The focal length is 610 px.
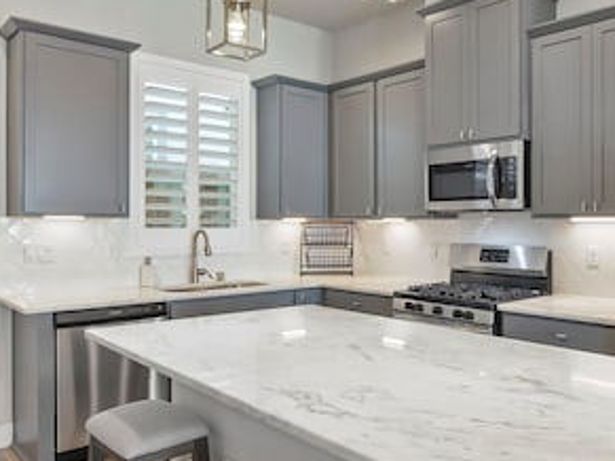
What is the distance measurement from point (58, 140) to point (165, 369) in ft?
7.84

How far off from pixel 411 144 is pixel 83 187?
216 centimetres

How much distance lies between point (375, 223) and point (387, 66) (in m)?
1.30

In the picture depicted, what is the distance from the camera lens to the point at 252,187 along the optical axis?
496cm

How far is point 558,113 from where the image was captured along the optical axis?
3.34 metres

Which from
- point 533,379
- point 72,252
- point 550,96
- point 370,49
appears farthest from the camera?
point 370,49

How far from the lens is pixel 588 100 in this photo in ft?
10.5

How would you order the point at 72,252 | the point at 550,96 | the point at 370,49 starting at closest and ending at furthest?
the point at 550,96
the point at 72,252
the point at 370,49

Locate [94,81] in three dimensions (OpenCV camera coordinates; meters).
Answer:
(-1.27, -0.91, 3.89)

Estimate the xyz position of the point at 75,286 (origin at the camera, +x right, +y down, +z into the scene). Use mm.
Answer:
(-1457, 355, 4131)

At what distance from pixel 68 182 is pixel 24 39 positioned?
0.84 meters

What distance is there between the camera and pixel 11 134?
3820 millimetres

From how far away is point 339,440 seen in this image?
1.22 m

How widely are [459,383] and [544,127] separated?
2.31 metres

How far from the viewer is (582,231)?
140 inches

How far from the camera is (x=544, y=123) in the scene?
3.42 meters

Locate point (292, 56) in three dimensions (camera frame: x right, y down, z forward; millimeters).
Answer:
(-101, -1494, 5274)

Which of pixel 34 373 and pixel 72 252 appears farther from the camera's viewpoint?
pixel 72 252

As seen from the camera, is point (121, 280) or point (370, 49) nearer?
point (121, 280)

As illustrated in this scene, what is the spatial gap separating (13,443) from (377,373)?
299 cm

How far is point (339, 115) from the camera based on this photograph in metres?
4.99

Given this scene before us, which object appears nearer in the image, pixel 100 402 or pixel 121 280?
pixel 100 402

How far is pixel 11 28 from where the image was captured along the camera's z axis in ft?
12.2
